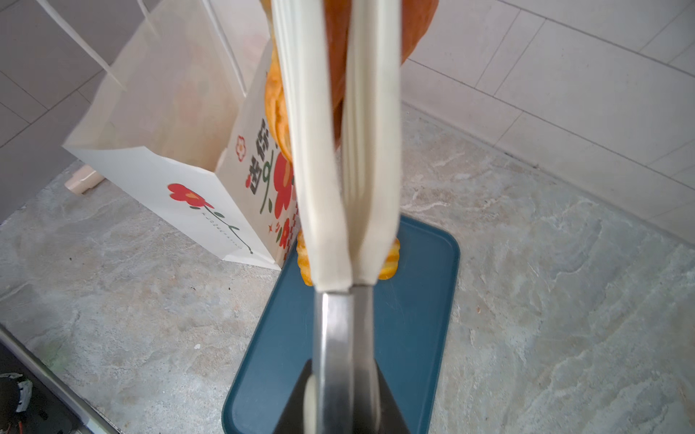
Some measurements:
Question: How far does point (521, 390) lie from the point of view of this shot? Round it. Say it as you would aloud.
Answer: Thirty-six centimetres

Question: How far does point (575, 332) lie from the point of view of this shot? Round it. Say it as you would aloud.
Answer: Thirty-nine centimetres

Question: How far does point (240, 201) lie from the point of view of this shot? Round it. Say it as you would aloud.
Answer: Twenty-one centimetres

Question: How far does point (507, 68) lie from the point of view of this shot? Round it. Say it as you would aloud.
Answer: Forty-two centimetres

Question: How far does point (581, 180) lie from the point of view of this shot? Round it. Say it as you would aloud.
Answer: Forty-nine centimetres

Question: How far does point (253, 367) lie from the point of view of this shot? Round it. Say it as you would aloud.
Answer: Thirty-six centimetres

